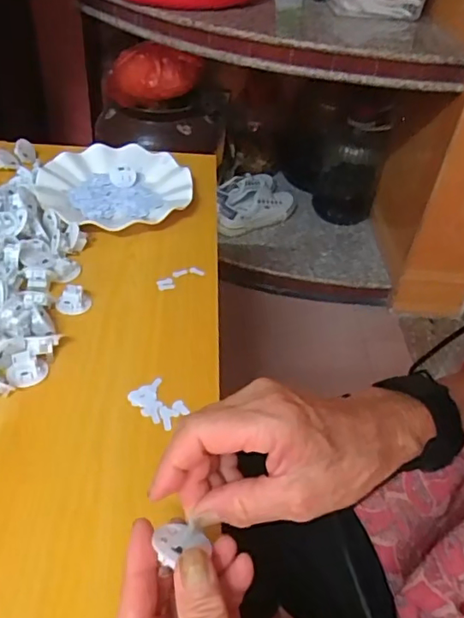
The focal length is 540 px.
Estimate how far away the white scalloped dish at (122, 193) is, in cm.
66.1
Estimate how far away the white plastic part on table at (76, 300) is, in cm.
51.1
